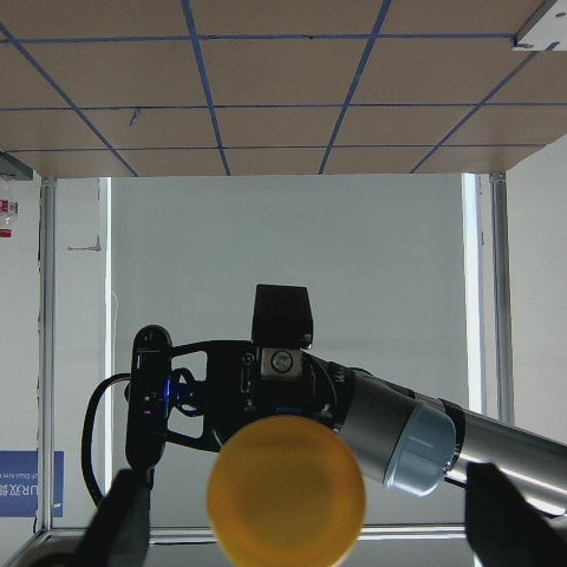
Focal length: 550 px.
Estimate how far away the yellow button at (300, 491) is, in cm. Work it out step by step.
Real span ≈ 4.5 cm
Edge pixels: (208, 491), (364, 491)
Span in the image = 364 - 208 = 156 px
Depth = focal length × real span / span in the image = 550 × 4.5 / 156 = 15.9 cm
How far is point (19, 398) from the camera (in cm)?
240.6
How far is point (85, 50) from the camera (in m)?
0.760
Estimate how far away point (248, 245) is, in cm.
242.9
